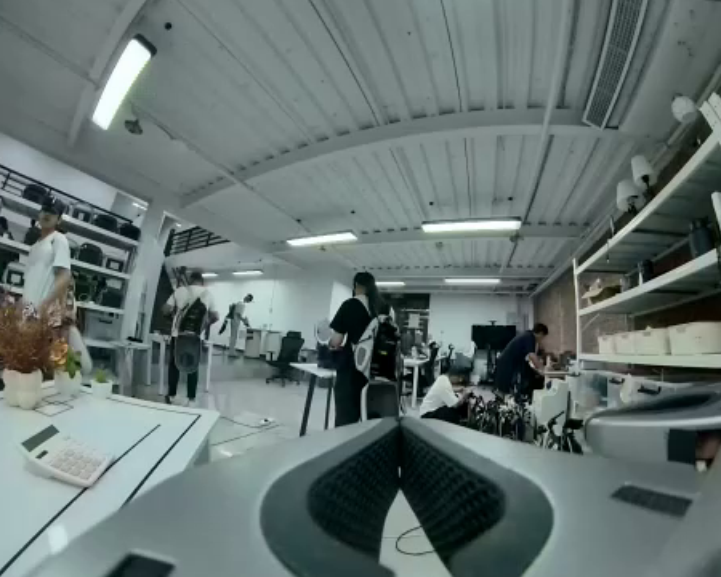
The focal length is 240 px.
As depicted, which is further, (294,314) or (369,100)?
(294,314)

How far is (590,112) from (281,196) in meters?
3.473

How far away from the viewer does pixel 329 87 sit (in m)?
1.640

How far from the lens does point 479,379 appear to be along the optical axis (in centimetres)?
444.5

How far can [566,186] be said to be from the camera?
2130 millimetres

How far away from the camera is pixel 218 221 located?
3984 millimetres

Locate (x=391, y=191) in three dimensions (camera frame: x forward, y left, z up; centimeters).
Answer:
(291.7, -37.0, 122.1)

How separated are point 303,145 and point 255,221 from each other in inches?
86.08

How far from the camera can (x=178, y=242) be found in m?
5.916

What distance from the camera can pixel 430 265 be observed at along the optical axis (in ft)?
16.712

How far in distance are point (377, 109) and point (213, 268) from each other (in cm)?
514.3

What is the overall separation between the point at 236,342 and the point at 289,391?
5.846ft

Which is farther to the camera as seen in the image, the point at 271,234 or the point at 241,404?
the point at 271,234

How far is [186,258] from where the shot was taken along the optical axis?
5.672m

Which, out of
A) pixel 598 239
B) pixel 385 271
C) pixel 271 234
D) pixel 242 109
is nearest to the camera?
pixel 242 109

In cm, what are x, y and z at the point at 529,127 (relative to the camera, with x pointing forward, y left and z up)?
(141.8, -125.9, 128.8)

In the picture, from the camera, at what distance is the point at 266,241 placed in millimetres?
4879

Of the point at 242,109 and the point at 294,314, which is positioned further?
the point at 294,314

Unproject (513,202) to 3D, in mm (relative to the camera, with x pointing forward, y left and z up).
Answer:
(2625, -1905, 1126)

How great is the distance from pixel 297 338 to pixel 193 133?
3823 millimetres

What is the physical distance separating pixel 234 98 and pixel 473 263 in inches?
186.93

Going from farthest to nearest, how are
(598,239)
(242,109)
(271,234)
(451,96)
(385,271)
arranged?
(385,271), (271,234), (598,239), (242,109), (451,96)

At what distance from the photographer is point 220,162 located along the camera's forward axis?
2.617 m
